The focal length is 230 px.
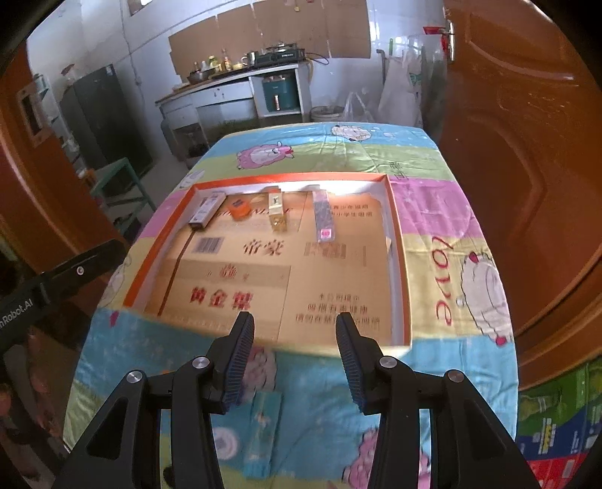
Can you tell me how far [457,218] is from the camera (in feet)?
0.86

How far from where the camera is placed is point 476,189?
56.1 centimetres

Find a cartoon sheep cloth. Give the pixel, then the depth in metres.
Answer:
[485, 285], 0.196 metres

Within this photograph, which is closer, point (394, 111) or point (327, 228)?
point (327, 228)

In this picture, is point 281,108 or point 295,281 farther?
point 281,108

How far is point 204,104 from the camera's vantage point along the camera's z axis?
1378 mm

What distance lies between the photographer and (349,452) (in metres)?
0.13

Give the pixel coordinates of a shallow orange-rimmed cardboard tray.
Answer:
(393, 196)

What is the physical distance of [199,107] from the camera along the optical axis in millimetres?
1425

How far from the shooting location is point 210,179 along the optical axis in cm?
40.9

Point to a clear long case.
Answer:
(323,216)

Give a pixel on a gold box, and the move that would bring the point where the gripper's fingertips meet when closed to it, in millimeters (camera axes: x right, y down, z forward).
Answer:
[276,212], offset (-25, -92, 149)

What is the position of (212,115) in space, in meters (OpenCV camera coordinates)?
(-0.717, -1.202, 1.606)

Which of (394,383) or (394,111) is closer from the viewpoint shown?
(394,383)

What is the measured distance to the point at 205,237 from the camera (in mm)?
293

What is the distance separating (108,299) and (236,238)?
0.22 m

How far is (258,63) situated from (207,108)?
640 mm

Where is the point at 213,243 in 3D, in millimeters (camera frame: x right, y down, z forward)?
(-107, -18, 284)

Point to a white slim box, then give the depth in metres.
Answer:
(205,210), 0.317 metres

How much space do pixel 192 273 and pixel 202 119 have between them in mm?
1828

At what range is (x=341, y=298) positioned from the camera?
0.22m

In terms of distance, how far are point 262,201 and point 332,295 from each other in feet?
0.59

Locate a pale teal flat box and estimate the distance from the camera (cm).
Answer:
(265, 425), 14.8 cm
